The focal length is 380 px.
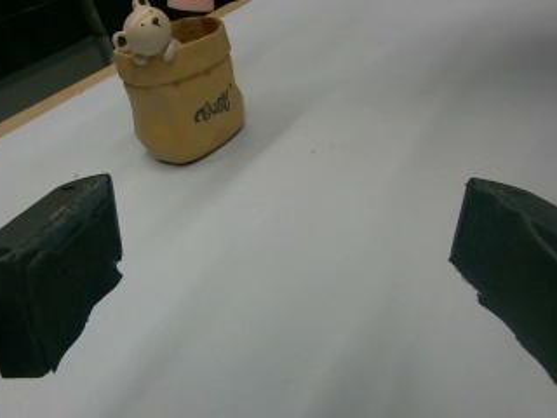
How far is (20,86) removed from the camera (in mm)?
1508

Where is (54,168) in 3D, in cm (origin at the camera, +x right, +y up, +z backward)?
(-18.2, 3.3, -29.7)

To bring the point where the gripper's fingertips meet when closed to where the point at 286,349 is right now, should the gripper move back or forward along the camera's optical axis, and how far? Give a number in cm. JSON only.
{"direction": "forward", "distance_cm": 4.5}

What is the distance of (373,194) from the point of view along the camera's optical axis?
220mm

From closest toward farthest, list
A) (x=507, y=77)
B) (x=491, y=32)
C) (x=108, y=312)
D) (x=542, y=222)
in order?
1. (x=542, y=222)
2. (x=108, y=312)
3. (x=507, y=77)
4. (x=491, y=32)

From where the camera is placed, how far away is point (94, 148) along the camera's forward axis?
310 mm

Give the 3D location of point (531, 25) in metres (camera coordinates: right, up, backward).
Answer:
(0.241, 0.175, -0.370)

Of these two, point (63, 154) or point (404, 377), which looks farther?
point (63, 154)

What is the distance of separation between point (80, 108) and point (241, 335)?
1.076 ft

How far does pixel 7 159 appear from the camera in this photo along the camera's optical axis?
31.9 cm

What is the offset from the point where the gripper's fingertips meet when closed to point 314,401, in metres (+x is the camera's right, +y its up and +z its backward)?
(0.009, -0.069, -0.028)

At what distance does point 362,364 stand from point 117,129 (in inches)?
11.30

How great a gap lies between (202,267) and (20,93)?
175.4cm

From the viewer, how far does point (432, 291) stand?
0.168m

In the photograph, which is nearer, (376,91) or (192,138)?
(192,138)

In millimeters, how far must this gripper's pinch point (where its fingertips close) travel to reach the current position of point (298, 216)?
103

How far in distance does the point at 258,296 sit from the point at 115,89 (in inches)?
12.96

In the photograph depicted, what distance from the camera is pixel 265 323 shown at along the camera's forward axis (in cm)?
16.7

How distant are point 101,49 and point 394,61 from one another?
1749 millimetres

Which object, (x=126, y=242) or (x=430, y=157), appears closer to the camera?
(x=126, y=242)

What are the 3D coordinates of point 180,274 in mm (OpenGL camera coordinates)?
(-51, -34, -194)

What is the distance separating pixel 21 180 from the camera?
28.9 centimetres

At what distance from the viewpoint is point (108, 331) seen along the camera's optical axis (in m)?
0.174

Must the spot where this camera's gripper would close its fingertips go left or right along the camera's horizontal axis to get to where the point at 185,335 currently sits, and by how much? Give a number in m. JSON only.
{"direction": "left", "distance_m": 0.046}

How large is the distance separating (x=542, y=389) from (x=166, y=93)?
0.770 ft

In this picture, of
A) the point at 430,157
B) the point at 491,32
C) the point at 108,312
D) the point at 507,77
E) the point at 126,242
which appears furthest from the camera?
the point at 491,32

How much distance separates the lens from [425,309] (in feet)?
0.533
